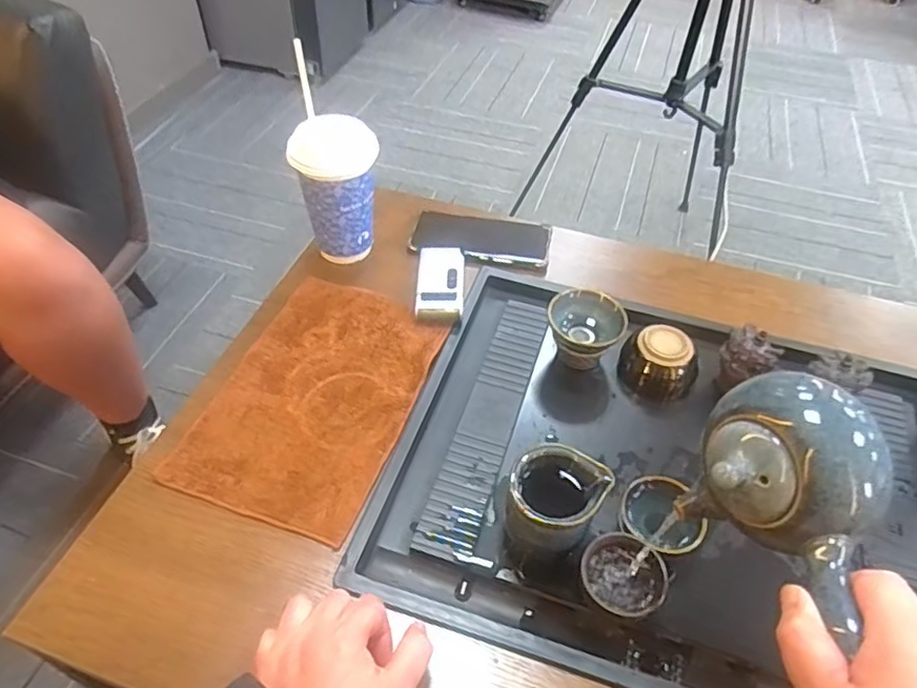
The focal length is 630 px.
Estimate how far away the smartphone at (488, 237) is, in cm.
74.1
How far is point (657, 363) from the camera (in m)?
0.578
